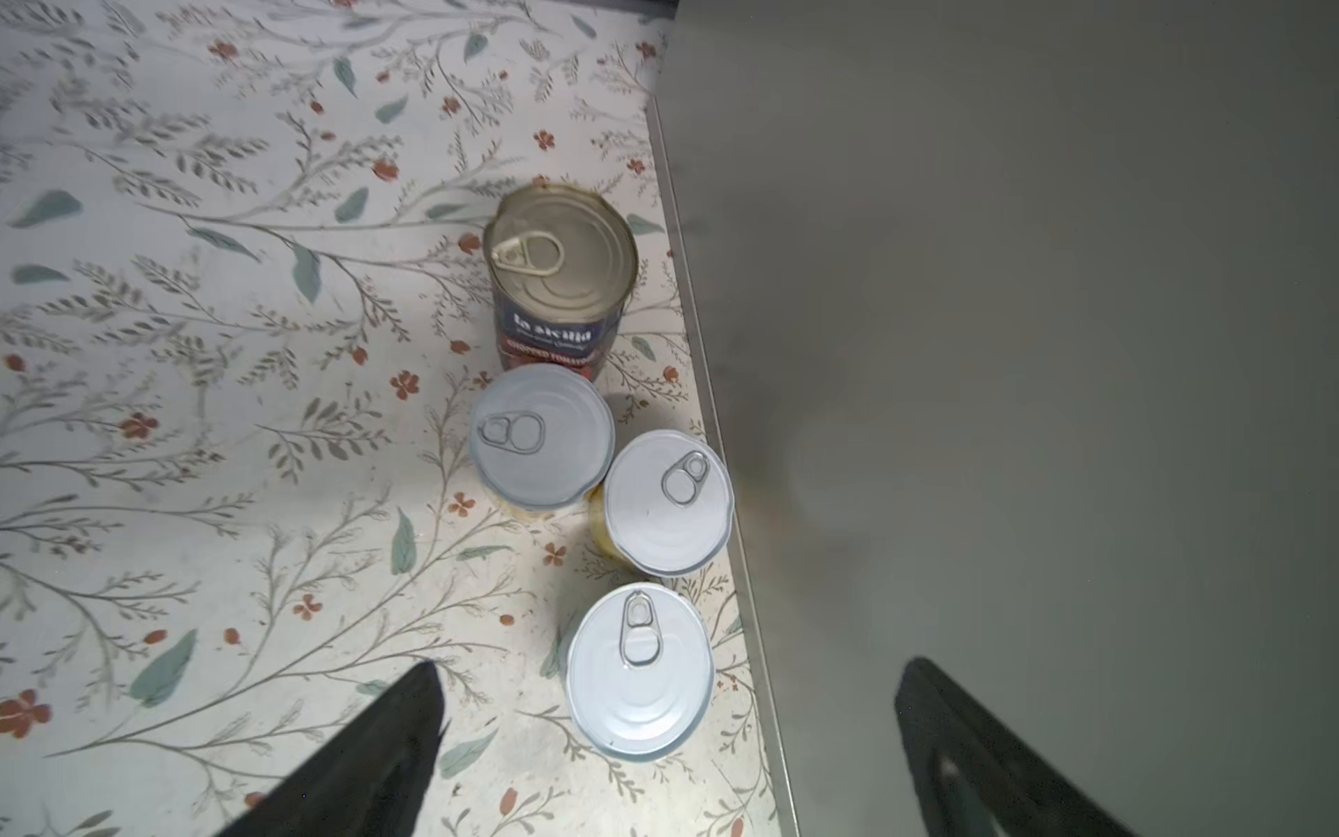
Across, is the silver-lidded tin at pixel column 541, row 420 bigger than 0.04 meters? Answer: yes
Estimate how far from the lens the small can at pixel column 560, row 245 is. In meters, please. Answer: I'd estimate 0.230 meters.
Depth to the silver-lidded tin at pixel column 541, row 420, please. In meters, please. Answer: 0.249 meters or so.
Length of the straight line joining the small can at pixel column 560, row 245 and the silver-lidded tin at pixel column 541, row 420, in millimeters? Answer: The distance is about 83 millimeters.
